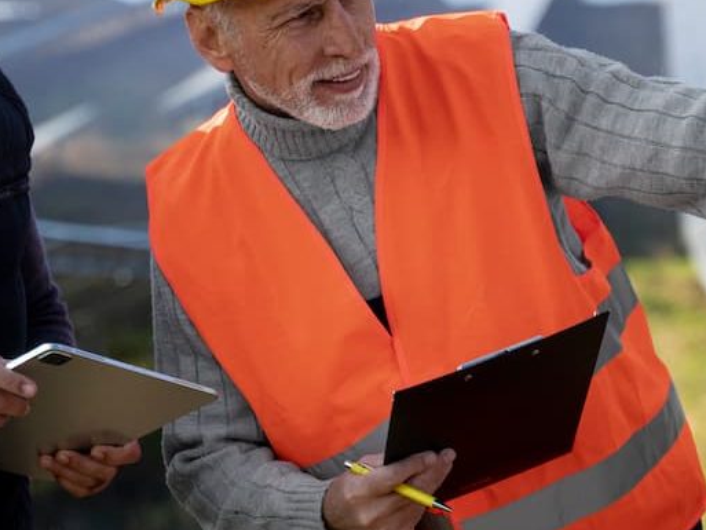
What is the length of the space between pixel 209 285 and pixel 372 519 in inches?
21.8

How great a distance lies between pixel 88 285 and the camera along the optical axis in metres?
8.66

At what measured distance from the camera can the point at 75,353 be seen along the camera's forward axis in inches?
92.2

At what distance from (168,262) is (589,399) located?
0.80 meters

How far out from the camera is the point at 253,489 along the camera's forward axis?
276cm

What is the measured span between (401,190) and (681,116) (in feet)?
1.66

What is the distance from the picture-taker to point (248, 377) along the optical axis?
2.83 meters

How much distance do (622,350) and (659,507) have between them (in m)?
0.28

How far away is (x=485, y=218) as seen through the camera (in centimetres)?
275

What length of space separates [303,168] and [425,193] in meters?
0.25

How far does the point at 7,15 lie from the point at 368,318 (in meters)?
12.4

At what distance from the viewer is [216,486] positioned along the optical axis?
9.25 feet

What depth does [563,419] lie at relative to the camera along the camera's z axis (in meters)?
2.59

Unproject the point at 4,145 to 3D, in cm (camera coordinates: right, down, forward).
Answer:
(-66, -23, 298)

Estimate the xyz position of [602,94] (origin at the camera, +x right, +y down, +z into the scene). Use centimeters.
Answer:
(43, -30, 273)

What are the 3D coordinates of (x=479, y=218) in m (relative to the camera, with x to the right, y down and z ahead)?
(0.22, -0.08, 2.75)

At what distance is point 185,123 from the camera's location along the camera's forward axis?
1252cm

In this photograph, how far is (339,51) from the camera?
2.78m
